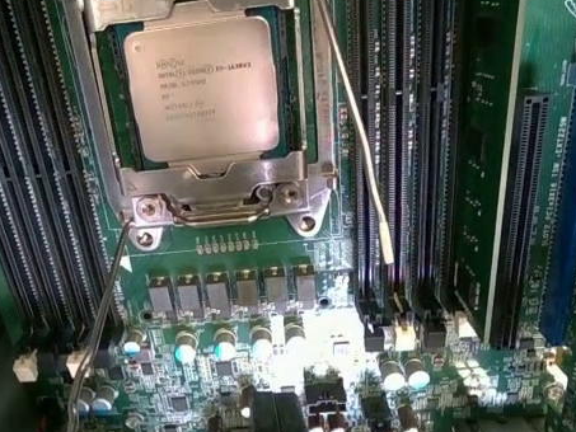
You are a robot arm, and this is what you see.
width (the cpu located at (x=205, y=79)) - 43 mm
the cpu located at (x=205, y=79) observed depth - 146 mm
